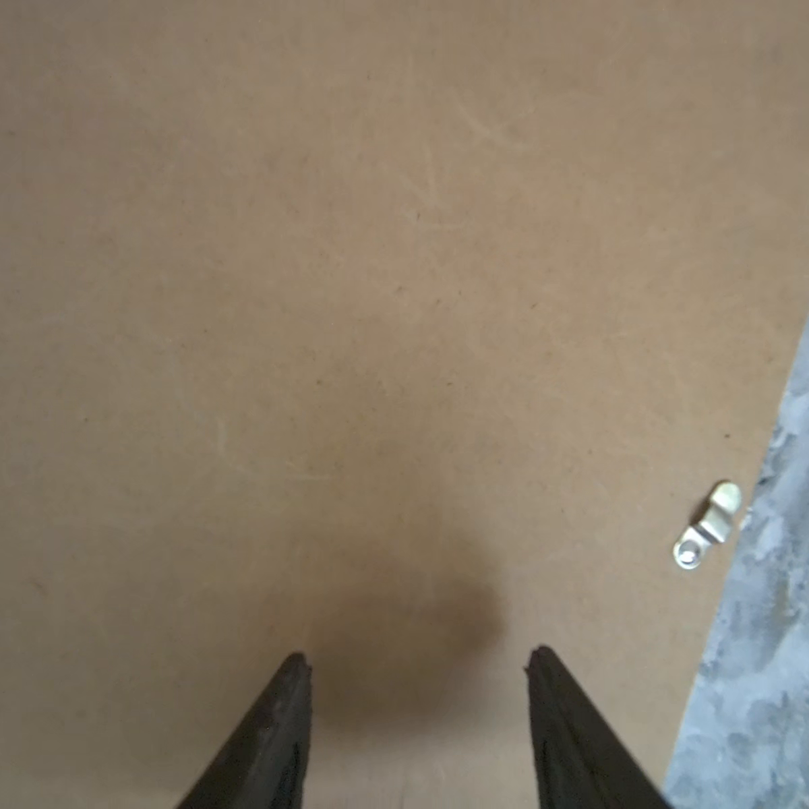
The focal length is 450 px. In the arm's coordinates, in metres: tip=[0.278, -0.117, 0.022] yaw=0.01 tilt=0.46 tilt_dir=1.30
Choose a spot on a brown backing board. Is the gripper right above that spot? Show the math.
Brown backing board: at (294, 321)
Where the gripper would land: (407, 643)
Gap right in the picture: about -0.025 m
Gap up in the picture: about 0.069 m
Picture right, in the arm's axes = (cos(yaw), sin(yaw)) = (cos(0.01), sin(0.01)) = (1.000, 0.010)
Picture up, in the arm's axes = (-sin(yaw), cos(yaw)) = (-0.010, 1.000)
Move = gap right * picture right + gap up * picture up = -0.025 * (1.000, 0.010) + 0.069 * (-0.010, 1.000) = (-0.026, 0.069) m
Target = tip + move = (0.278, -0.117) + (-0.026, 0.069) = (0.252, -0.048) m
Distance to move = sqrt((-0.026)^2 + 0.069^2) = 0.074 m
Lined up (within 0.02 m)? 0.074 >= 0.02, so no
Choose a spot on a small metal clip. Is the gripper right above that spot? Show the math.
Small metal clip: at (712, 524)
Where the gripper would land: (407, 643)
Gap right in the picture: about 0.078 m
Gap up in the picture: about 0.023 m
Picture right, in the arm's axes = (cos(yaw), sin(yaw)) = (cos(0.01), sin(0.01)) = (1.000, 0.010)
Picture up, in the arm's axes = (-sin(yaw), cos(yaw)) = (-0.010, 1.000)
Move = gap right * picture right + gap up * picture up = 0.078 * (1.000, 0.010) + 0.023 * (-0.010, 1.000) = (0.078, 0.024) m
Target = tip + move = (0.278, -0.117) + (0.078, 0.024) = (0.356, -0.093) m
Distance to move = sqrt(0.078^2 + 0.024^2) = 0.082 m
Lined up (within 0.02 m)? 0.082 >= 0.02, so no
